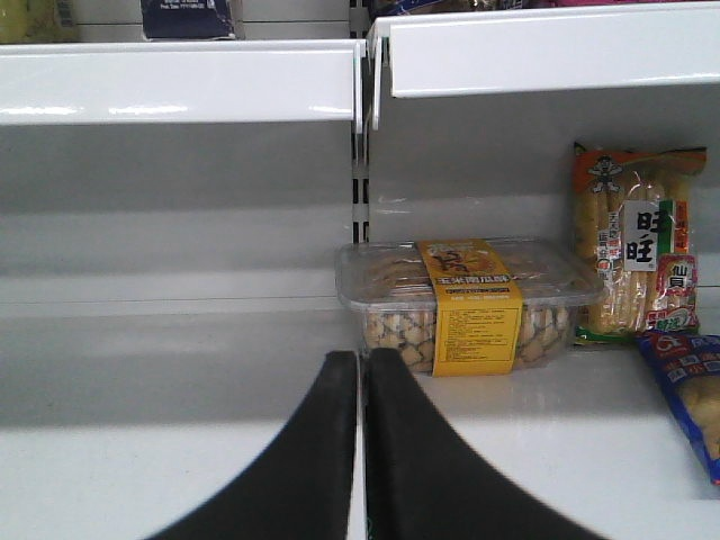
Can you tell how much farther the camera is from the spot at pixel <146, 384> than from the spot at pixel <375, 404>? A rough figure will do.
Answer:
432 mm
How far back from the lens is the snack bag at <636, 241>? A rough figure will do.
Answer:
558 mm
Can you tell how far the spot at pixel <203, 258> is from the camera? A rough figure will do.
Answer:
633 mm
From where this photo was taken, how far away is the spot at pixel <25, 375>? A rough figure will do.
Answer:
549 mm
